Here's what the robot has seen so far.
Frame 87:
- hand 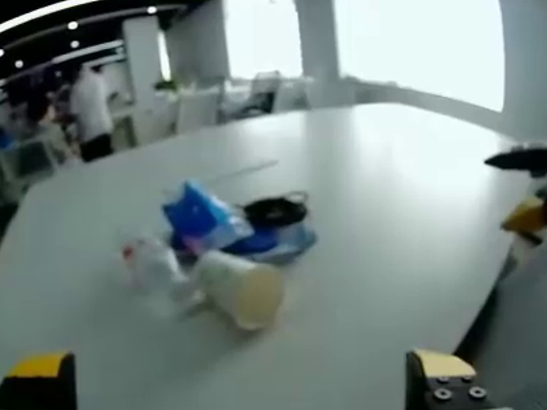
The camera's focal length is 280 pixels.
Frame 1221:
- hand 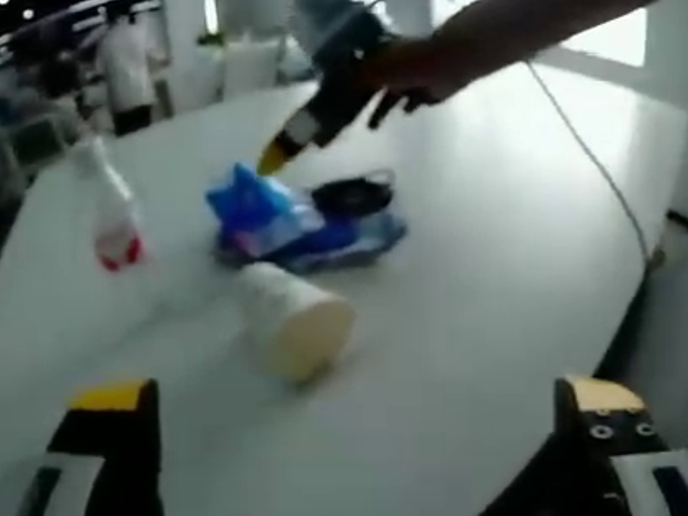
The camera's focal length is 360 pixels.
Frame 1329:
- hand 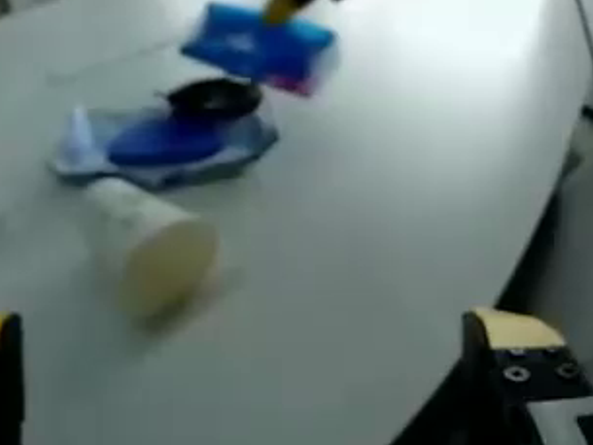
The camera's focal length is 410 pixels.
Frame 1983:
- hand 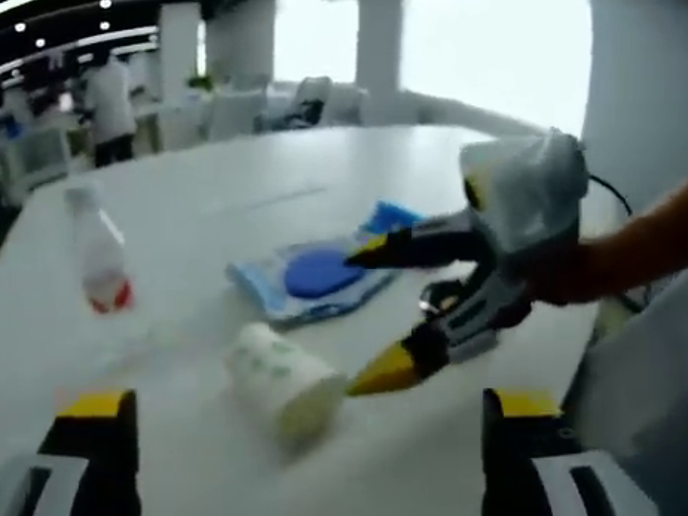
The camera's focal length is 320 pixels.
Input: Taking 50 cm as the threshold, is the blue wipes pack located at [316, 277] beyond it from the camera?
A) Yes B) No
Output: B)
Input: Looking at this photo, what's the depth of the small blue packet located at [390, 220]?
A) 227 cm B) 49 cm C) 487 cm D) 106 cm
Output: B)
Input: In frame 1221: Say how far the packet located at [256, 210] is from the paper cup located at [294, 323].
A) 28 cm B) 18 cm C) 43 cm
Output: B)
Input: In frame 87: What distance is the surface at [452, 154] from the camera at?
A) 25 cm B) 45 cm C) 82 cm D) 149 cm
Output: C)
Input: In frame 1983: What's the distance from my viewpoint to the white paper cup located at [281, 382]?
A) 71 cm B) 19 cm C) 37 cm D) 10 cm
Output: B)
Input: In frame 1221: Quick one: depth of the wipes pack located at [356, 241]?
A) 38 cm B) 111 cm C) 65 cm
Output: A)
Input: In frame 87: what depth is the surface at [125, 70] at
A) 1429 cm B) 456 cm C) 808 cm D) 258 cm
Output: B)
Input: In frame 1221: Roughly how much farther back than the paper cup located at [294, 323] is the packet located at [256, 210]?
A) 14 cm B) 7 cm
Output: A)
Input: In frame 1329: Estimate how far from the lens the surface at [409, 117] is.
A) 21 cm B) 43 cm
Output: B)
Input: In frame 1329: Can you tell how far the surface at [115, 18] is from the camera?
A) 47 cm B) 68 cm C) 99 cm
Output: B)
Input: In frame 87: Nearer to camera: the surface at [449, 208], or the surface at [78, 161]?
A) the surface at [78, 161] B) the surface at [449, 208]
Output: B)
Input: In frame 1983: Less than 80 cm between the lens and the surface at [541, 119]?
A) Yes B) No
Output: B)
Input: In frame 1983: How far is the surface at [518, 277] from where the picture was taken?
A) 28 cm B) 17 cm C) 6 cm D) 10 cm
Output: B)
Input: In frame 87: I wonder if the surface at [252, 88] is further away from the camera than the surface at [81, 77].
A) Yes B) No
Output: A)
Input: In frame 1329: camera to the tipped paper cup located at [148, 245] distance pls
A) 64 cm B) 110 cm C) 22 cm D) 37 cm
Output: C)
